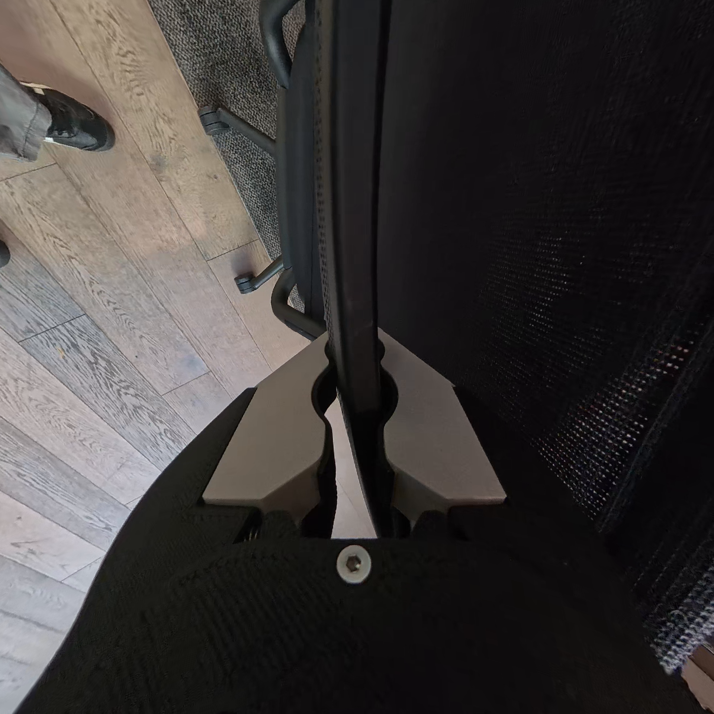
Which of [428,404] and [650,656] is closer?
[650,656]

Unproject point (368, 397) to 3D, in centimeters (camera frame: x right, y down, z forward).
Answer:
(0.4, 1.2, 9.1)

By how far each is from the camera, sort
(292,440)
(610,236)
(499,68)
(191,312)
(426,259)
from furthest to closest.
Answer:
(191,312)
(426,259)
(499,68)
(610,236)
(292,440)

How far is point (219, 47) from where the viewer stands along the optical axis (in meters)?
0.702

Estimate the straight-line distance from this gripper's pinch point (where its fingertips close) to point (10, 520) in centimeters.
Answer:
140.0

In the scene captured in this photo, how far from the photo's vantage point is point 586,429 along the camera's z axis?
10.8 cm

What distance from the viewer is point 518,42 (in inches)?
5.11

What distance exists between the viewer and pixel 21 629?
1.072 m

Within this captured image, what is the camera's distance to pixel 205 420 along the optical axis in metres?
1.046

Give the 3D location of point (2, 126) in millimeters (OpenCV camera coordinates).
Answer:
(-614, -399, 519)

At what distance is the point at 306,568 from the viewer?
0.050 metres

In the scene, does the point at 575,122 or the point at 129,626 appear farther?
the point at 575,122

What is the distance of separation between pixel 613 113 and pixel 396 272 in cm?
13.8

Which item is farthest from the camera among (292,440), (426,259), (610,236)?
(426,259)

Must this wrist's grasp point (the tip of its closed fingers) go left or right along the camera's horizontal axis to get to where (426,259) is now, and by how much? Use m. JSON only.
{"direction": "right", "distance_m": 0.045}

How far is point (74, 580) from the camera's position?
1.081 metres

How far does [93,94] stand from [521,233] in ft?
3.184

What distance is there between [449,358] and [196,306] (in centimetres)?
90.7

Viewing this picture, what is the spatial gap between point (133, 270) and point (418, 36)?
880mm

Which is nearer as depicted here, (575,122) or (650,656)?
(650,656)

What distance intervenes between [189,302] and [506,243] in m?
0.936

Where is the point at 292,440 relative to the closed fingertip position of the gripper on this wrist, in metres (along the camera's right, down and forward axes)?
(-0.016, 0.035, -0.076)

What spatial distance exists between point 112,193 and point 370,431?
37.70 inches

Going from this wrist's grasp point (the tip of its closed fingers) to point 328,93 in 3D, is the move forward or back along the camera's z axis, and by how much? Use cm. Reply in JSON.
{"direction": "back", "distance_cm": 9.2}

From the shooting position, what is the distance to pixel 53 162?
66.2 cm

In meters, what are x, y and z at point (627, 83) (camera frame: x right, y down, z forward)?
(0.087, -0.088, 0.097)

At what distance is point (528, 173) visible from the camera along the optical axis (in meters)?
0.128
